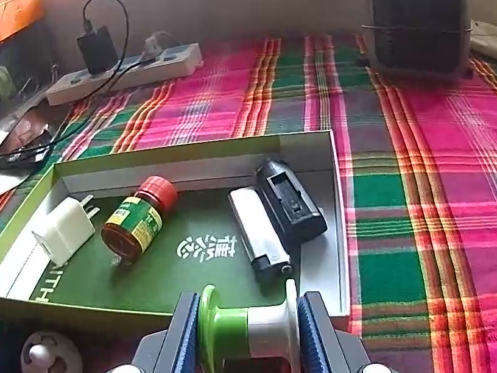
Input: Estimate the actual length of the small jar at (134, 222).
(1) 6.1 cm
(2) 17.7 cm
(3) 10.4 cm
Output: (1) 6.1 cm
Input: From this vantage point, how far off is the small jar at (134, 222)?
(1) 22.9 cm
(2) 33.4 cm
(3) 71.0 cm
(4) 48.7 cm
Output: (1) 22.9 cm
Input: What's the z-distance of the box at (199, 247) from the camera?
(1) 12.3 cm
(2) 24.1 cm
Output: (2) 24.1 cm
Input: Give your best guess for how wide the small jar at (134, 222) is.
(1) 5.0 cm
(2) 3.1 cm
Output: (2) 3.1 cm
